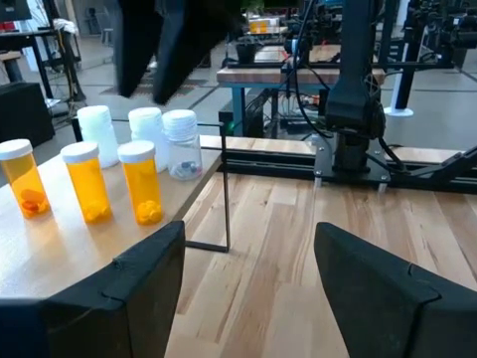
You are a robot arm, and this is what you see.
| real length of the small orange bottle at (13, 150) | 6.4 cm |
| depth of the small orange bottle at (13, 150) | 24.3 cm |
